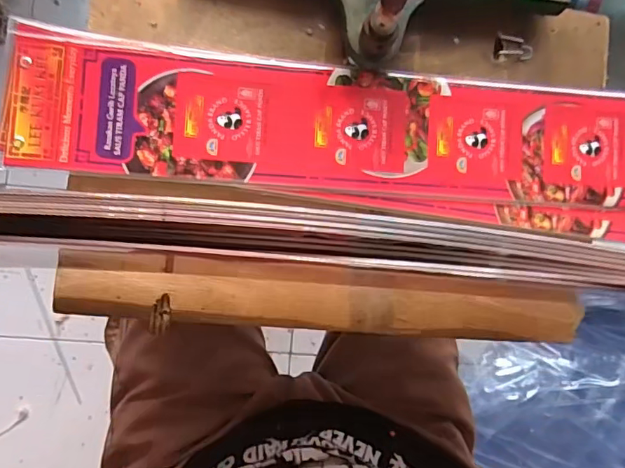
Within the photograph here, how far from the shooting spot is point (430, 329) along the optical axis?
447 millimetres

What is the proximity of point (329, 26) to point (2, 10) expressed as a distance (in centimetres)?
94.2

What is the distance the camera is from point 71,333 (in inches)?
42.12

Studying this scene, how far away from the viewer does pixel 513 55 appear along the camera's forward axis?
1.534 feet

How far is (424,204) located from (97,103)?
281 millimetres

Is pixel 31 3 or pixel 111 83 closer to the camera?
pixel 111 83

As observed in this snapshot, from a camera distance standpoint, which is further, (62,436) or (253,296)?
(62,436)

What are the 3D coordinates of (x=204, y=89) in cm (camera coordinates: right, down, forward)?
(-8.9, -12.0, 42.2)

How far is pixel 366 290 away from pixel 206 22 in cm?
27.1

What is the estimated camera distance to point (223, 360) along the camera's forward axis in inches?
20.82

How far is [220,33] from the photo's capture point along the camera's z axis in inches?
17.38

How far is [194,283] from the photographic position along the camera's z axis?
425 mm

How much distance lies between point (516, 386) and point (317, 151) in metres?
0.87

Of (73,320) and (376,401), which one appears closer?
(376,401)

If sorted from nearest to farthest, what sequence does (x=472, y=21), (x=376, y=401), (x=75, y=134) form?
(x=75, y=134), (x=472, y=21), (x=376, y=401)

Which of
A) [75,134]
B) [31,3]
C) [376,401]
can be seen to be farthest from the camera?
[31,3]

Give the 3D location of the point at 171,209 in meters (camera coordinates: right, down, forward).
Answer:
(-0.076, -0.013, 0.274)

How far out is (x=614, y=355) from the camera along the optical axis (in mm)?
1072

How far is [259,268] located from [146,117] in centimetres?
15.3

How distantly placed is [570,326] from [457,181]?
17.7 cm

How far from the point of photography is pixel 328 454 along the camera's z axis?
0.42m

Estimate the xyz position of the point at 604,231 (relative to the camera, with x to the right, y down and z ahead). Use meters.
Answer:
(0.265, -0.002, 0.458)

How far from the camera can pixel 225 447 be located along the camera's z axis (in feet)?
1.44
